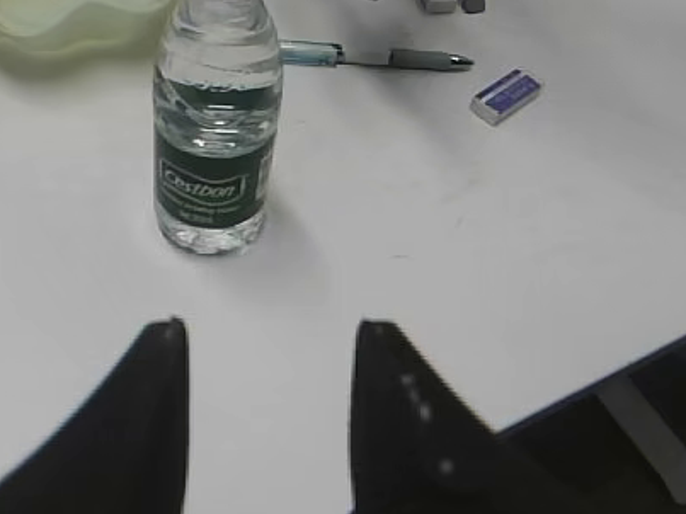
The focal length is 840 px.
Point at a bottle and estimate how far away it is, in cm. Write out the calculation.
Location: (213, 104)
Endpoints: (154, 80), (281, 95)
Size in pixels = √((281 - 154)² + (95 - 80)²) = 128 px
Physical size ≈ 5.5 cm
Distance from the camera = focal length · physical size / size in pixels = 840 · 5.5 / 128 = 36.1 cm
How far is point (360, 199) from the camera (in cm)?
46.4
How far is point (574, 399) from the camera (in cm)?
39.8
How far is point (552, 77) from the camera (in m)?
0.545
